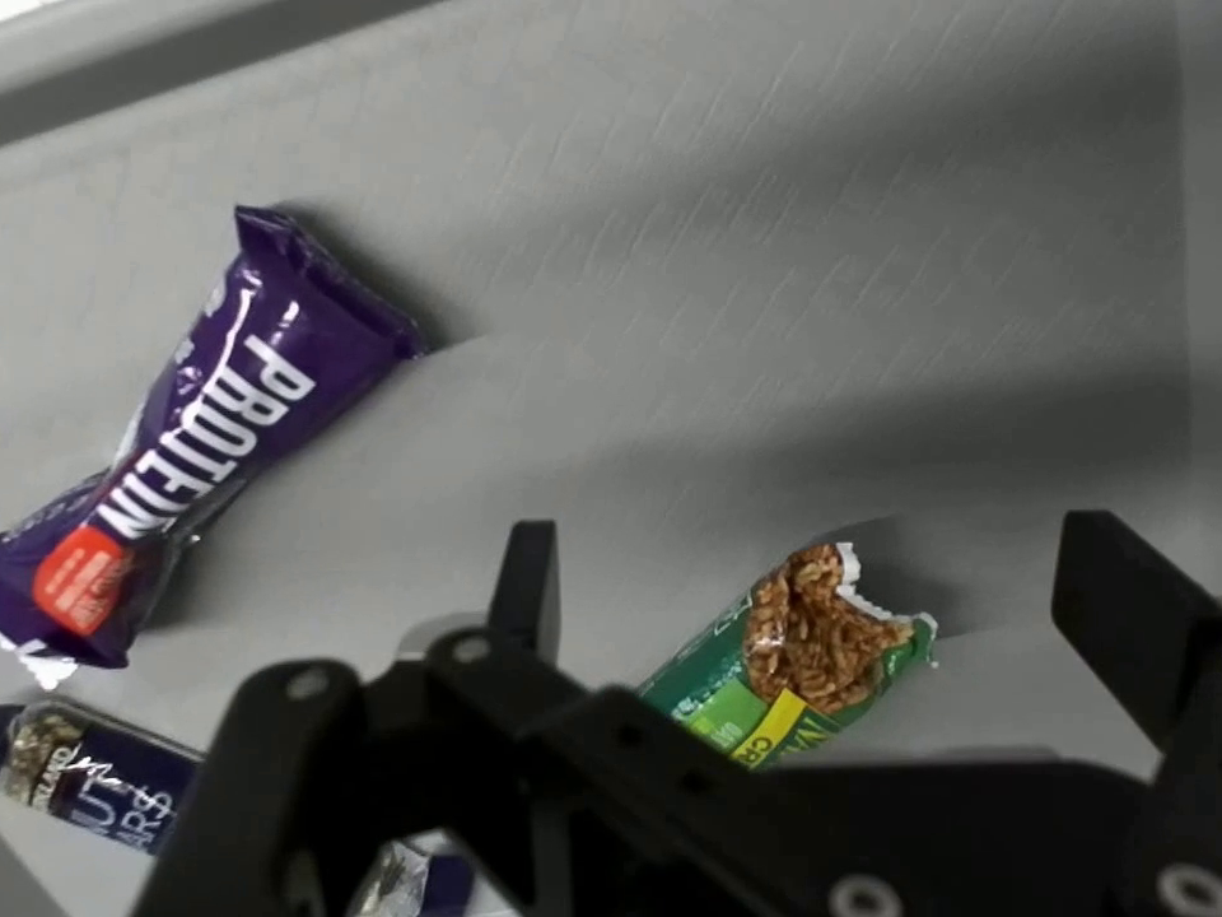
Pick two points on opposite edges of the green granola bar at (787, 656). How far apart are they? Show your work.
Physical size ≈ 4.3 cm
Edge pixels: (742, 597), (843, 730)
Size in pixels = √((843 − 742)² + (730 − 597)²) = 167 px
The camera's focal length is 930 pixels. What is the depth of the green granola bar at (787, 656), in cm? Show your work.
Depth = focal length × physical size ÷ size in pixels = 930 × 4.3 ÷ 167 = 23.9 cm
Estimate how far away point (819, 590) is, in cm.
22.6
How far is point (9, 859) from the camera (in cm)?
31.2
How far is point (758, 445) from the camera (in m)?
0.231
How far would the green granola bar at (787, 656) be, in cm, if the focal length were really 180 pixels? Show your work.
Depth = focal length × physical size ÷ size in pixels = 180 × 4.3 ÷ 167 = 4.6 cm
